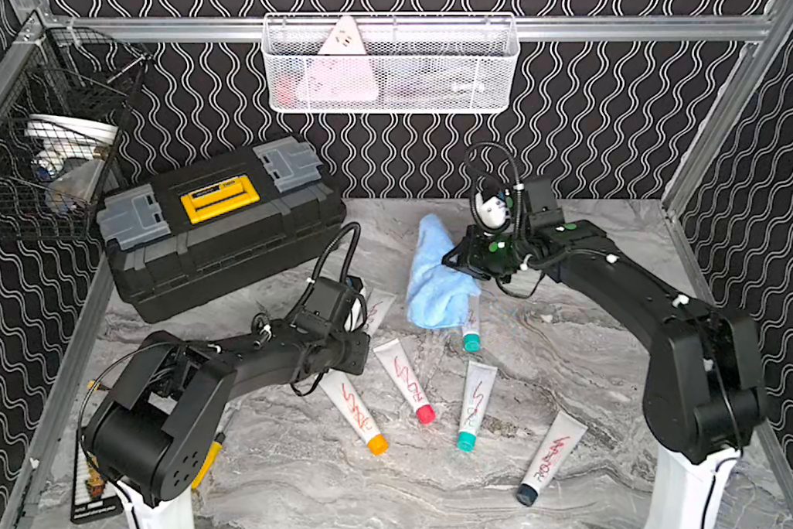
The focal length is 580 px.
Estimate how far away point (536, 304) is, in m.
1.07
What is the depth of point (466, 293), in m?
0.90
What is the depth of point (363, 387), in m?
0.96
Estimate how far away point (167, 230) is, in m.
0.95
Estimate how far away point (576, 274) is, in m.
0.69
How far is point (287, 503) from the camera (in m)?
0.85
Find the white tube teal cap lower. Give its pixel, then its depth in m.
(478, 382), 0.953 m
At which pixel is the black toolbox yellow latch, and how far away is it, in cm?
(222, 227), 96.3 cm
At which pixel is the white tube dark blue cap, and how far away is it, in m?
(568, 431), 0.912 m
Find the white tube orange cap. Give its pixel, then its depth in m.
(338, 385), 0.947 m
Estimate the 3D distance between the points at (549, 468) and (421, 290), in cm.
32.6
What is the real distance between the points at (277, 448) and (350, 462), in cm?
11.6
